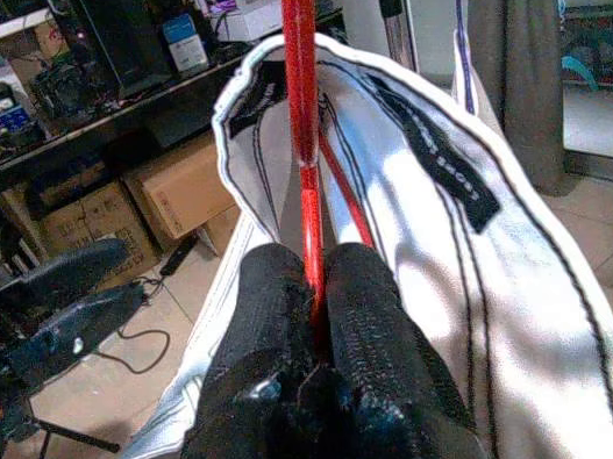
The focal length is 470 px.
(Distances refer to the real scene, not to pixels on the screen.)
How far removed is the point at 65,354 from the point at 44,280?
0.162 ft

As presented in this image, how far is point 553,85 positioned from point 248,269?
1305mm

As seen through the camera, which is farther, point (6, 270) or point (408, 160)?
point (6, 270)

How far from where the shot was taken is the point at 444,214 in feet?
0.361

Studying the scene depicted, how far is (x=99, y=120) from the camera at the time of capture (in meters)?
1.206

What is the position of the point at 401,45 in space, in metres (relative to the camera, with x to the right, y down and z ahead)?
(0.112, -0.217, 0.556)

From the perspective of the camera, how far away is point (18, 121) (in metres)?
1.256

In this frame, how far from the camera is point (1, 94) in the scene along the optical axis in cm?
125.6

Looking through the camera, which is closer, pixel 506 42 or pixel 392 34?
pixel 392 34

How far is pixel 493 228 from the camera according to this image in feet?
0.326

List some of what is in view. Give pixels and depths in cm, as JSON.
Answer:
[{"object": "black label", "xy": [446, 159], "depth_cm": 10.1}]

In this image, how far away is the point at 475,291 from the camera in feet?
0.351

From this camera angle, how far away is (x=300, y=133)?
3.41 inches

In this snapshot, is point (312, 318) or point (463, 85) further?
point (463, 85)

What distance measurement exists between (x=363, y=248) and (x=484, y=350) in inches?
1.56

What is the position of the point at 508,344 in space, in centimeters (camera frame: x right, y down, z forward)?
(4.2, 2.4, 10.1)

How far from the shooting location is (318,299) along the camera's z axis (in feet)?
0.268

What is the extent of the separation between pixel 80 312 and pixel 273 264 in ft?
0.648
